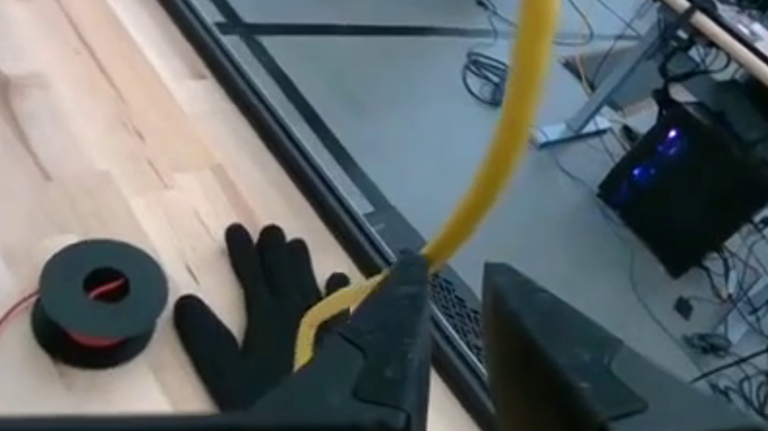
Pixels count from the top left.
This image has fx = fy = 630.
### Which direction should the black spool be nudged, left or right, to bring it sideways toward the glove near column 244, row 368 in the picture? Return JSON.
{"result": "right"}

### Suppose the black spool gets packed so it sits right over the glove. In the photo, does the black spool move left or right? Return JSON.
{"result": "right"}

